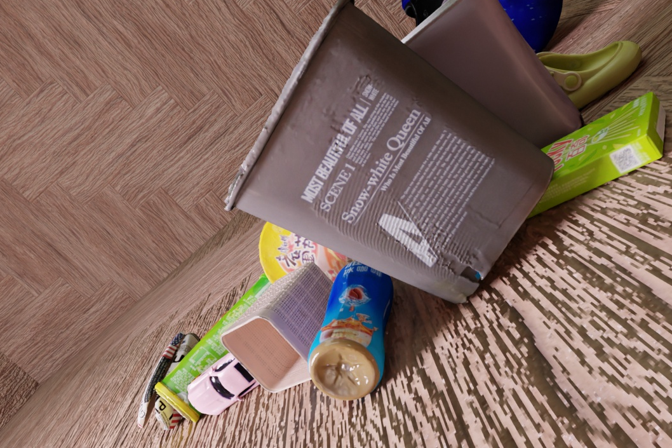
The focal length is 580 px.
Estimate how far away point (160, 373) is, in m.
0.81
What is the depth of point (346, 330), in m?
0.54
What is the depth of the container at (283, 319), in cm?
65.2
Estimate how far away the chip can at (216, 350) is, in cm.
79.6
